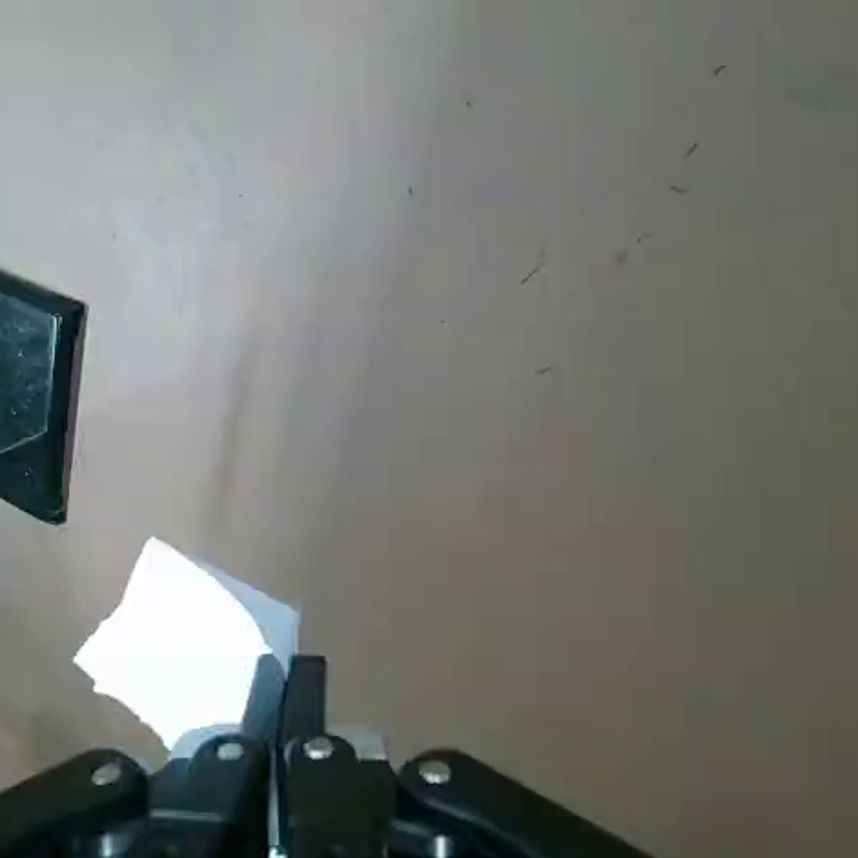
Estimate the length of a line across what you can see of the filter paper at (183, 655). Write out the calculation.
Physical span ≈ 4.1 cm
Opposite edges: (143, 721), (233, 578)
Apparent span = √((233 - 143)² + (721 - 578)²) = 169 px
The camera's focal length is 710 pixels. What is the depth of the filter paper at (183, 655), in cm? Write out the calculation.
Depth = focal length · physical span / apparent span = 710 · 4.1 / 169 = 17.2 cm
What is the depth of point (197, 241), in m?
0.482
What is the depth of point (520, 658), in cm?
49.4
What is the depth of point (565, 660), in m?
0.481
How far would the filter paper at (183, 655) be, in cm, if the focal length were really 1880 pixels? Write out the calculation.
Depth = focal length · physical span / apparent span = 1880 · 4.1 / 169 = 45.6 cm
